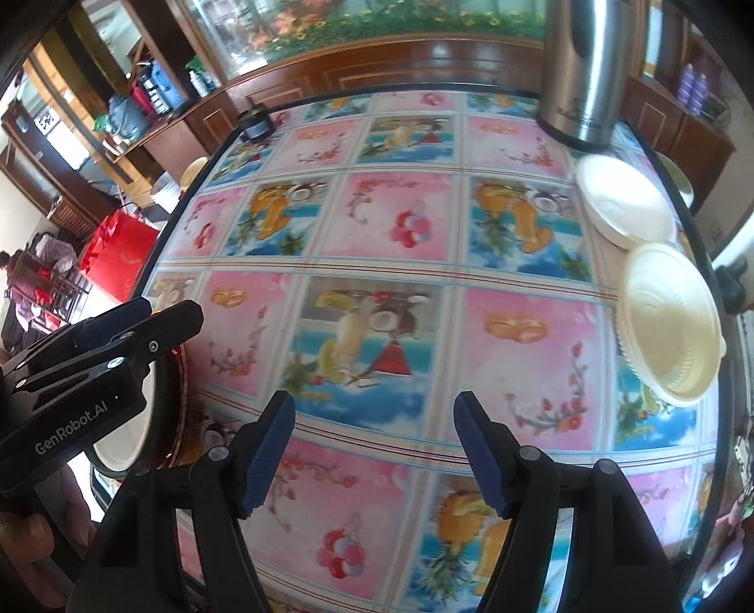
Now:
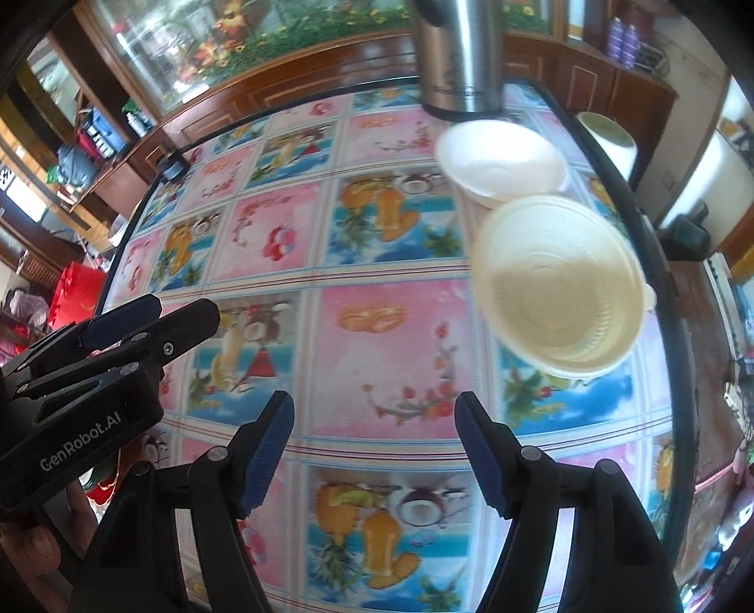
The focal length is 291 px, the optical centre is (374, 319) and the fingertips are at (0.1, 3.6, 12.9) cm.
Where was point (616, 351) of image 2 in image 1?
[700, 387]
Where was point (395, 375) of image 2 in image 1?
[536, 387]
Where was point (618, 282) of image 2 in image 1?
[701, 330]
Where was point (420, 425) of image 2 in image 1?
[553, 436]
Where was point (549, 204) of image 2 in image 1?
[666, 254]
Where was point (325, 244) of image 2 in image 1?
[466, 242]
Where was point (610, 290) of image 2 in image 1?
[694, 336]
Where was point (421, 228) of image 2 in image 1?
[556, 247]
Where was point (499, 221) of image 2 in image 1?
[634, 260]
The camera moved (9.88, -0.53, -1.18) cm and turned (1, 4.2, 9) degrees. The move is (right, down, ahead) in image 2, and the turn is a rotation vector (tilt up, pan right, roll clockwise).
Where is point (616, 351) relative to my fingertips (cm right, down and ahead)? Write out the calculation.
Match in image 1: (700, 387)
Lens distortion: too large to triangulate
Estimated depth ≈ 14.1 cm
Right of the camera ≈ 15.9 cm
Down from the camera ≈ 2.1 cm
Offset = (right, down, depth) - fingertips = (15.9, 2.1, 14.1) - (0.1, 3.6, 12.9) = (15.8, -1.5, 1.2) cm
Would the fingertips close on that exact spot? no
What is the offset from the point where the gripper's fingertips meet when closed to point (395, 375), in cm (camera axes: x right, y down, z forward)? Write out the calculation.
Match in image 1: (536, 387)
Lens distortion: too large to triangulate
Estimated depth ≈ 20.9 cm
Right of the camera = (x - centre x) * depth / focal length = (395 - 374) * 20.9 / 291 = 1.5 cm
Down from the camera = (y - centre y) * depth / focal length = (375 - 319) * 20.9 / 291 = 4.0 cm
Offset = (right, down, depth) - fingertips = (1.5, 4.0, 20.9) - (0.1, 3.6, 12.9) = (1.4, 0.4, 8.0) cm
Would the fingertips close on that exact spot? no
